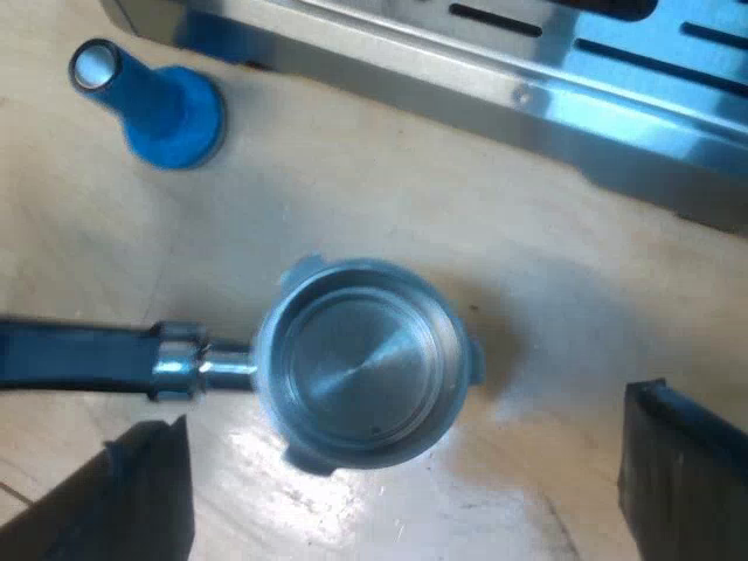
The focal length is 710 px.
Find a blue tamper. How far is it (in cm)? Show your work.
Location: (158, 106)
Opposite edges: (71, 82), (225, 136)
Size in the image = √((225 - 71)² + (136 - 82)²) = 163 px
Actual size ≈ 7.2 cm
Distance from the camera = focal length × actual size / size in the image = 710 × 7.2 / 163 = 31.4 cm
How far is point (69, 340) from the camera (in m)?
0.212
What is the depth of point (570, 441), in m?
0.296
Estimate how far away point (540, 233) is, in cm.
30.8
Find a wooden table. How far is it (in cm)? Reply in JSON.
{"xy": [350, 199], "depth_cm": 33.0}
